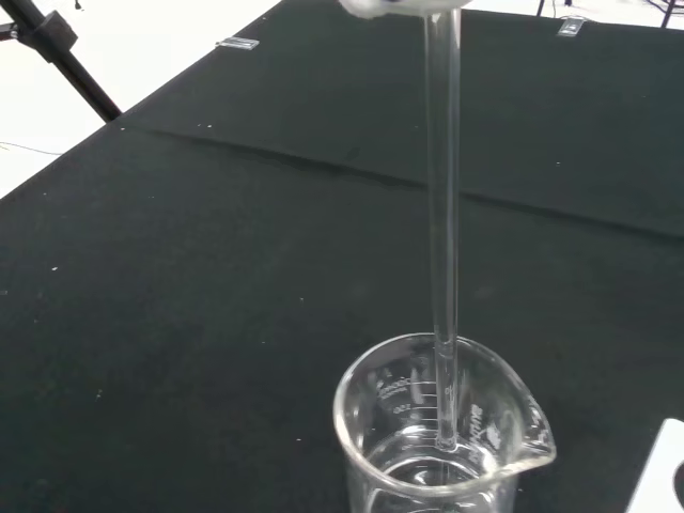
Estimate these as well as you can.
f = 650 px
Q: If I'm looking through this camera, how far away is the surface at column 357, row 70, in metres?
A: 0.640 metres.
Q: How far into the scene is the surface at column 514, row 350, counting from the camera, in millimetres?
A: 365 millimetres.
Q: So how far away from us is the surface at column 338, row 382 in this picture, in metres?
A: 0.359 metres.
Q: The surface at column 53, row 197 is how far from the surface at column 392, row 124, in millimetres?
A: 281 millimetres.
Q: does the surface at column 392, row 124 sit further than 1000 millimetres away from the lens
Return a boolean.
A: False
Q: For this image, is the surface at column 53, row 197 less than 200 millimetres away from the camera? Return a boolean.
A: False
